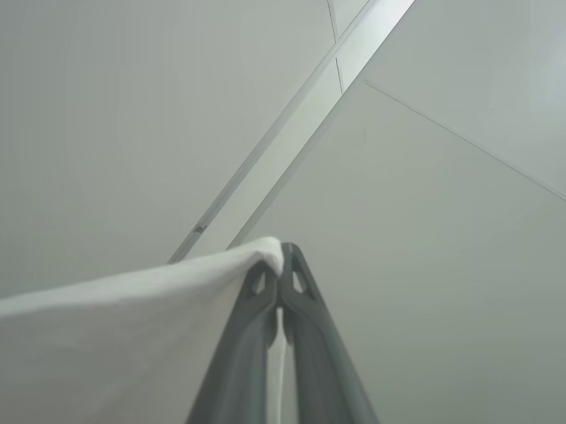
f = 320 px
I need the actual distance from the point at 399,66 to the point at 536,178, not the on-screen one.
~39.7 centimeters
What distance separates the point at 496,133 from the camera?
~71.2 centimeters
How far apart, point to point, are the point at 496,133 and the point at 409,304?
~43.6 centimeters
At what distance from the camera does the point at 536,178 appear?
~68.1 centimeters
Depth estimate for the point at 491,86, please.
~73.3 centimeters
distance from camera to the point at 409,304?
~66.8 centimeters
